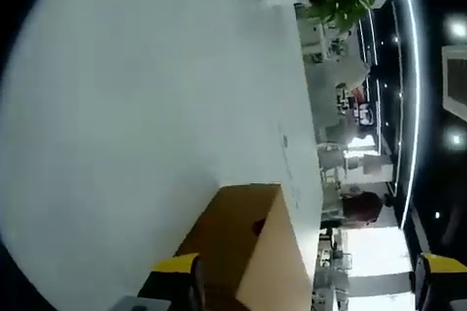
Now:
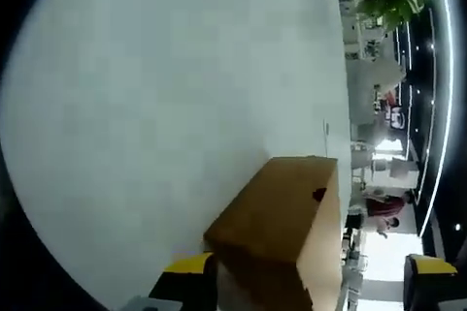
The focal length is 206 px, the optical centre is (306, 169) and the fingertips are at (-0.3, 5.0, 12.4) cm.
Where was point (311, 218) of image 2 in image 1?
[250, 252]
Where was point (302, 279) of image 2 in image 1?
[248, 306]
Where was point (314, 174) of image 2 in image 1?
[255, 204]
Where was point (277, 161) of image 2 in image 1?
[224, 191]
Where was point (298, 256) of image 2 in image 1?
[237, 289]
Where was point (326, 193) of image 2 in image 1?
[267, 222]
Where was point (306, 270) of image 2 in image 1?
[251, 297]
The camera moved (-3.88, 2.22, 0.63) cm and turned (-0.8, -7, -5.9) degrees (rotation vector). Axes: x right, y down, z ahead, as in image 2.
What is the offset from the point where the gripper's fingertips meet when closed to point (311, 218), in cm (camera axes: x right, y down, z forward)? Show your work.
In image 1: (250, 252)
Lens distortion: too large to triangulate
Depth ≈ 17.1 cm
Right of the camera = (x - centre x) × depth / focal length = (311 - 306) × 17.1 / 206 = 0.4 cm
Down from the camera = (y - centre y) × depth / focal length = (218 - 169) × 17.1 / 206 = 4.1 cm
Offset = (right, down, depth) - fingertips = (0.4, 4.1, 17.1) - (-0.3, 5.0, 12.4) = (0.7, -0.9, 4.7) cm
Between the fingers? no
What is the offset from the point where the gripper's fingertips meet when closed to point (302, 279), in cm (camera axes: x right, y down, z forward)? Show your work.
In image 1: (248, 306)
Lens distortion: too large to triangulate
Depth ≈ 14.6 cm
Right of the camera ≈ -0.3 cm
Down from the camera ≈ 8.8 cm
Offset = (right, down, depth) - fingertips = (-0.3, 8.8, 14.6) - (-0.3, 5.0, 12.4) = (0.0, 3.8, 2.2) cm
Between the fingers? no
